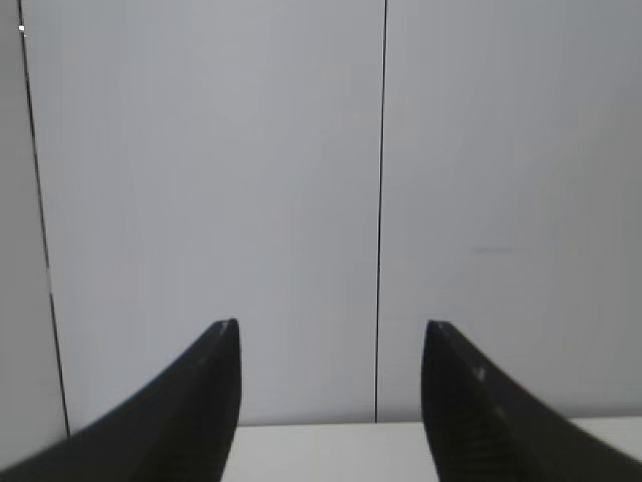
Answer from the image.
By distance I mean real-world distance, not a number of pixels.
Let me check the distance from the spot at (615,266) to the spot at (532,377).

17.2 centimetres.

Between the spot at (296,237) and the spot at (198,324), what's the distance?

16.3 centimetres.

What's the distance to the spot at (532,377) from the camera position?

64.0 centimetres.

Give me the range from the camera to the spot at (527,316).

61.6 centimetres.

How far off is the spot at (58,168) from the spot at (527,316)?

58.0 centimetres.

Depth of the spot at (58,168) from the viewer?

55.4 centimetres.

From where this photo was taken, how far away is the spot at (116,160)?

55.4 centimetres.

